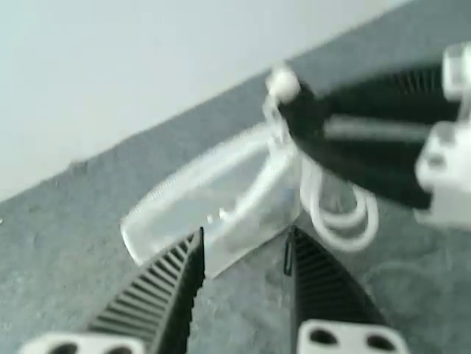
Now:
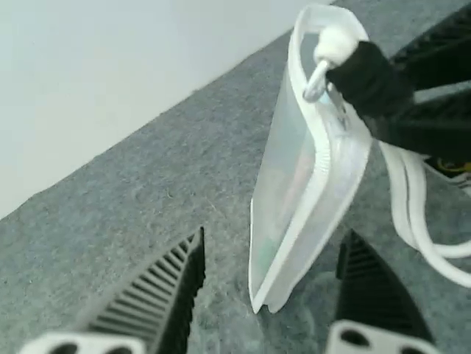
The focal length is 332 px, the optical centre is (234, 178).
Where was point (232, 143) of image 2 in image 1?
hidden
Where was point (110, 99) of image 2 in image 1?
[205, 50]
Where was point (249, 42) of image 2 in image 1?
[350, 10]
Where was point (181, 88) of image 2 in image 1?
[272, 48]
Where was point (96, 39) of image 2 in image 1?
out of view
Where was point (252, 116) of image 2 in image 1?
hidden
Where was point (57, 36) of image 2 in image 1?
out of view
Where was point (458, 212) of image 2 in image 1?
out of view
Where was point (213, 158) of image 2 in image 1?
hidden
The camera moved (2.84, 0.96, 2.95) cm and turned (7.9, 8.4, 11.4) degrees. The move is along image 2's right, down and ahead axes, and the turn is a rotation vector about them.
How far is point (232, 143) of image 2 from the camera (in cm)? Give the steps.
Match in image 1: hidden, so can't triangulate
Depth ≈ 39.5 cm
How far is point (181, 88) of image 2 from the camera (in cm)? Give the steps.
Match in image 1: (272, 48)
Lens distortion: small
Corrected for the turn = (272, 48) rotated by (-7.9, -8.4, -11.4) degrees = (202, 98)
Shift in x = 202 − 181 = 21 px
Pixels from centre = 202 − 234 = -32 px
Depth = (focal length × move right − pixels from centre × move ahead) / shift = (332 × 2.84 − (-32) × 2.95) / 21 = (942.88 − (-94.4)) / 21 = 1037.28 / 21 = 49.4 cm
